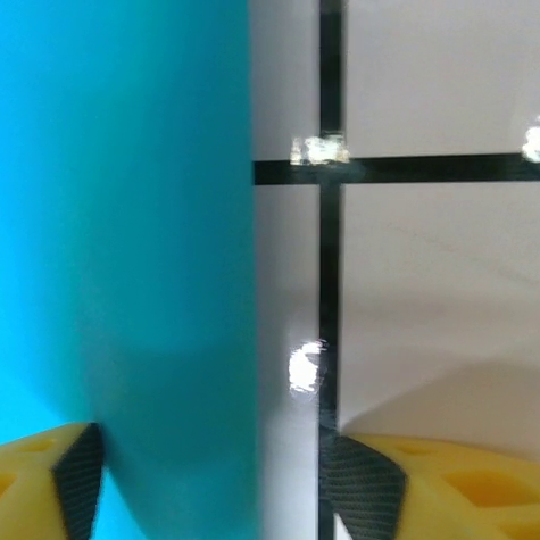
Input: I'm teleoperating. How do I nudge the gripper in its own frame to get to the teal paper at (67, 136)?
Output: Left by 27 millimeters, up by 60 millimeters and forward by 9 millimeters.
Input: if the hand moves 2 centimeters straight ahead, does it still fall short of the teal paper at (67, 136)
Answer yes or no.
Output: No.
